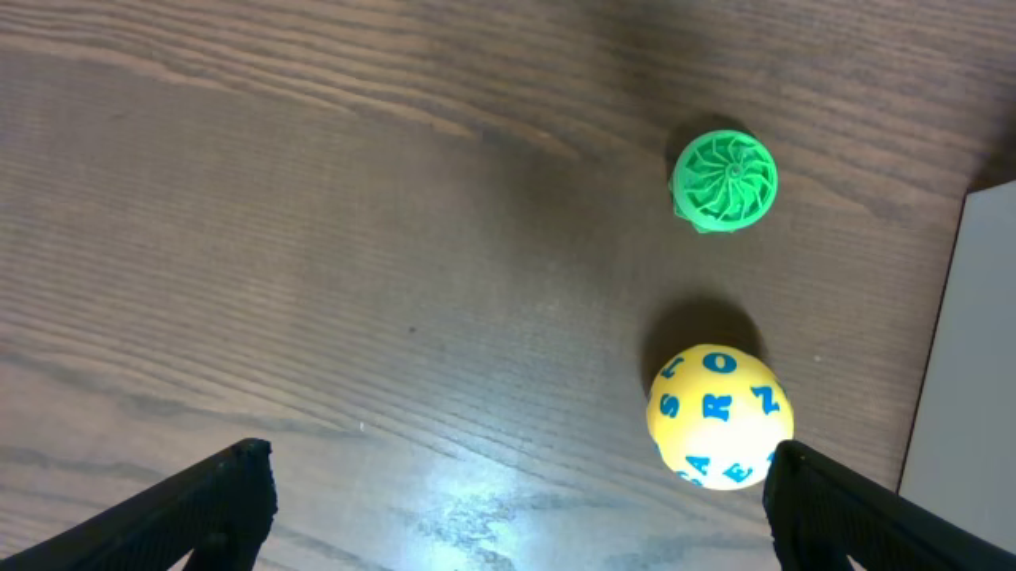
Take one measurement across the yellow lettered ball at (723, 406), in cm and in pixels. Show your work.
Real size: about 6.2 cm
Edges: (679, 474), (755, 359)
Size in the image = sqrt((755 - 679)^2 + (474 - 359)^2) = 138 px
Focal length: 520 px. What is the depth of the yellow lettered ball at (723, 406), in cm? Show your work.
Distance from the camera = focal length * real size / size in the image = 520 * 6.2 / 138 = 23.4 cm
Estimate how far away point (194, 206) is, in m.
0.31
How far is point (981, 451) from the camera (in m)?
0.22
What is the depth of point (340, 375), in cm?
29.6
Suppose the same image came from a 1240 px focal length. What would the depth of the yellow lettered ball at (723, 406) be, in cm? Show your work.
Distance from the camera = focal length * real size / size in the image = 1240 * 6.2 / 138 = 55.7 cm
